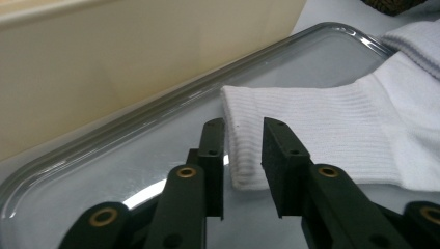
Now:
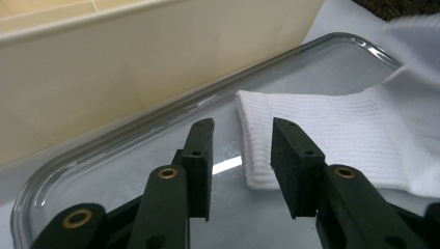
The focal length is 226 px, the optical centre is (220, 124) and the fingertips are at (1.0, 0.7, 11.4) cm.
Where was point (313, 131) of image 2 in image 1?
[303, 126]
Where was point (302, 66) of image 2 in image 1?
[291, 59]
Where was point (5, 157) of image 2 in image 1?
out of view
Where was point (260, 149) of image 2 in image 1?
[246, 148]
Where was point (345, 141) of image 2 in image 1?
[335, 136]
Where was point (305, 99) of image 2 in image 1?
[294, 92]
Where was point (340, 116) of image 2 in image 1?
[331, 110]
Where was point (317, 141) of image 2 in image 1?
[304, 138]
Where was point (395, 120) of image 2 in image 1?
[386, 112]
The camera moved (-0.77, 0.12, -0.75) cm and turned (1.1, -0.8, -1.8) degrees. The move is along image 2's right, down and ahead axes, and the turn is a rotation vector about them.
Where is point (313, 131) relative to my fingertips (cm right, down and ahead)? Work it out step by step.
Match in image 1: (303, 126)
Lens distortion: small
Without the rotation = (303, 126) rotated by (-1.1, 0.8, 1.8) degrees = (306, 133)
Shift in x = 306 - 313 = -7 px, too small to triangulate
Depth by eye ≈ 14.6 cm
Right of the camera = (x - centre x) · depth / focal length = (313 - 220) · 14.6 / 226 = 6.0 cm
Down from the camera = (y - centre y) · depth / focal length = (131 - 124) · 14.6 / 226 = 0.5 cm
From the fingertips = (right, down, depth) - fingertips = (6.0, 0.5, 14.6) - (1.0, 0.7, 11.4) = (5.0, -0.2, 3.2) cm
Would the fingertips close on that exact spot? no
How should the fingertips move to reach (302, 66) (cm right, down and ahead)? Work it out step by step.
Match in image 1: (291, 59)
Lens distortion: small
Without the rotation = (291, 59) rotated by (-1.1, 0.8, 1.8) degrees = (296, 66)
Shift in x = 296 - 302 = -6 px, too small to triangulate
Depth by eye ≈ 19.7 cm
Right of the camera = (x - centre x) · depth / focal length = (302 - 220) · 19.7 / 226 = 7.1 cm
Down from the camera = (y - centre y) · depth / focal length = (66 - 124) · 19.7 / 226 = -5.1 cm
From the fingertips = (right, down, depth) - fingertips = (7.1, -5.1, 19.7) - (1.0, 0.7, 11.4) = (6.1, -5.8, 8.3) cm
Would the fingertips close on that exact spot? no
